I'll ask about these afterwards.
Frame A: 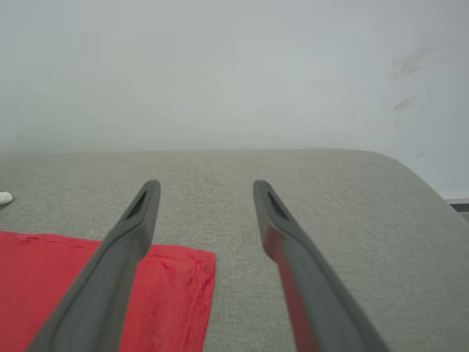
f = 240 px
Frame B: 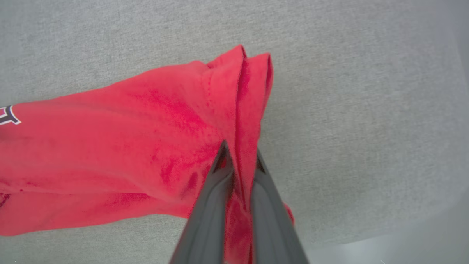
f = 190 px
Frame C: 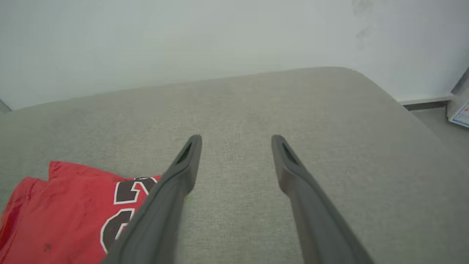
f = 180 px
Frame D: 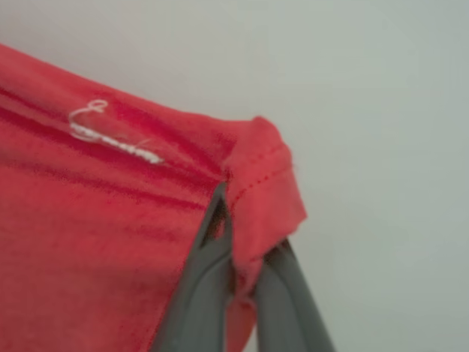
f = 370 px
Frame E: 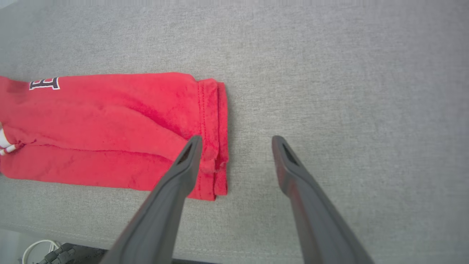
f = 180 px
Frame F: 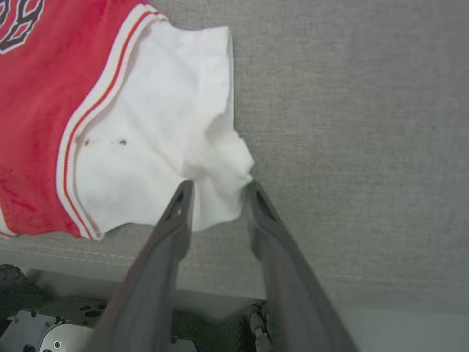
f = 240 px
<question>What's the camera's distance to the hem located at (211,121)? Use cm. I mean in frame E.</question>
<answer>17</answer>
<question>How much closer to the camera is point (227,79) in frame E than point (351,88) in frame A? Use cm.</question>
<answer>35</answer>
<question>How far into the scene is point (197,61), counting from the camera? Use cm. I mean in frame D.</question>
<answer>23</answer>
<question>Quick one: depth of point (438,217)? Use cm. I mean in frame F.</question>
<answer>14</answer>
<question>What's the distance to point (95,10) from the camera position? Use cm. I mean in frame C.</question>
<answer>51</answer>
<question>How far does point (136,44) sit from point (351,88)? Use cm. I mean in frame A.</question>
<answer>47</answer>
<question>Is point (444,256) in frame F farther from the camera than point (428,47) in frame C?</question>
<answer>no</answer>
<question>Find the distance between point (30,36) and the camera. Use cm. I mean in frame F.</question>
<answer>15</answer>
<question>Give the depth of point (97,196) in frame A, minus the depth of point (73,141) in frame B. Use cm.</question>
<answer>14</answer>
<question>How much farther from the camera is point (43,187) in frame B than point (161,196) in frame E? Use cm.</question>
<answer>11</answer>
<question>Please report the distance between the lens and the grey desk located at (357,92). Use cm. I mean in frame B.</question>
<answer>17</answer>
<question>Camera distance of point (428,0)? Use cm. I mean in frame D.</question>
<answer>21</answer>
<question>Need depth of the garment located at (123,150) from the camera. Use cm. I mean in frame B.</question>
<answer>17</answer>
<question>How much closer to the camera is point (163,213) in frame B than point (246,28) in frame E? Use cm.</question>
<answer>3</answer>
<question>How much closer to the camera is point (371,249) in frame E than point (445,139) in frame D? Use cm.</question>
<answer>10</answer>
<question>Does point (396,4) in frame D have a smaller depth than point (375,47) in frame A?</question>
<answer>yes</answer>
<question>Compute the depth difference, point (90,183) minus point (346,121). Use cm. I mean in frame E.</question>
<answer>3</answer>
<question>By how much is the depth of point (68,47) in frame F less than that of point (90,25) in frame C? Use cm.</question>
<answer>38</answer>
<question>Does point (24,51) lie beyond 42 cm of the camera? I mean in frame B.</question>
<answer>no</answer>
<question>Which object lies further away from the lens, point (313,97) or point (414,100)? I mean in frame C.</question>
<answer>point (414,100)</answer>
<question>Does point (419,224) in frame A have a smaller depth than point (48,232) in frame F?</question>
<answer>no</answer>
